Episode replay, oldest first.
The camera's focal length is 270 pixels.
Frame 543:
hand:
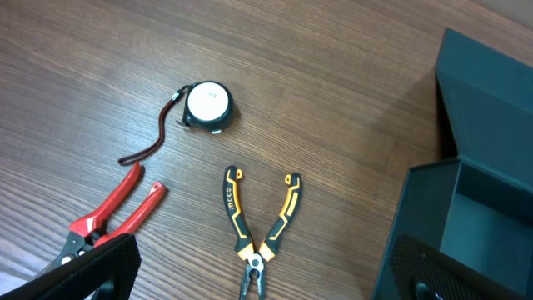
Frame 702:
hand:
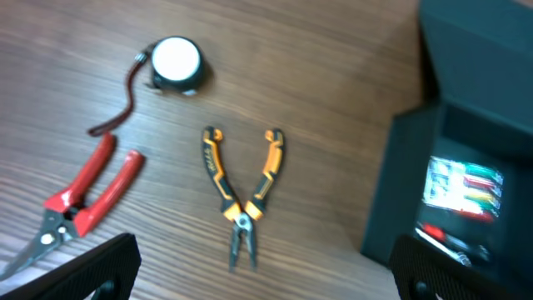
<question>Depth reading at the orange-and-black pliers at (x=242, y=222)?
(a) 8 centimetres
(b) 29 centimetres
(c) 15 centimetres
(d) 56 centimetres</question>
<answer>b</answer>
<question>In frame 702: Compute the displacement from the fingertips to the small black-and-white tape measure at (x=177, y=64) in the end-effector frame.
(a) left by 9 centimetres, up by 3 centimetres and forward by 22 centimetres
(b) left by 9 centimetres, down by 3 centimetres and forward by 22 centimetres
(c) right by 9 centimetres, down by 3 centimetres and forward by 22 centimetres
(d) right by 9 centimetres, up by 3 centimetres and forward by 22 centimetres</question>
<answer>a</answer>
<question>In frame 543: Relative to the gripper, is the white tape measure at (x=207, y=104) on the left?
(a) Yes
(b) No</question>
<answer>a</answer>
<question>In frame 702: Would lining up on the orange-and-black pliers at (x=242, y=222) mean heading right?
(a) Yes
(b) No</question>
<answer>b</answer>
